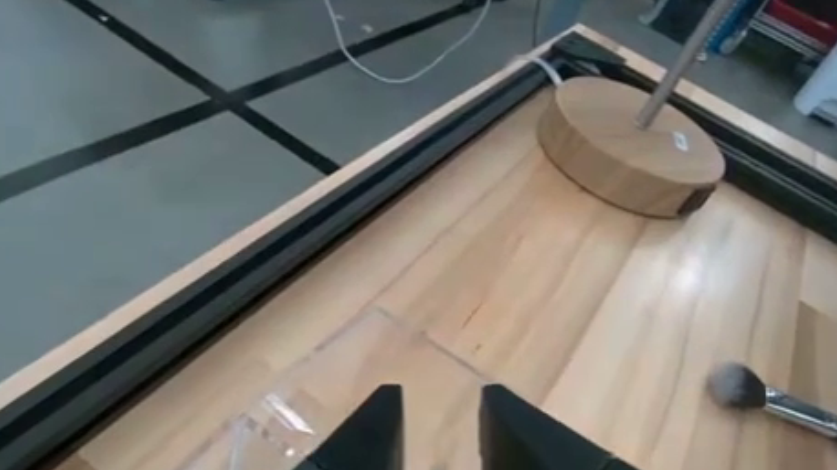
### Which way is the fluffy-headed brush at x=815, y=414 from the fingertips, left or right, and how far? (Unit: centimetres) Positive means right.
22.0

### What's the range from the camera to the fluffy-headed brush at x=815, y=414? (Unit: centimetres)
31.8

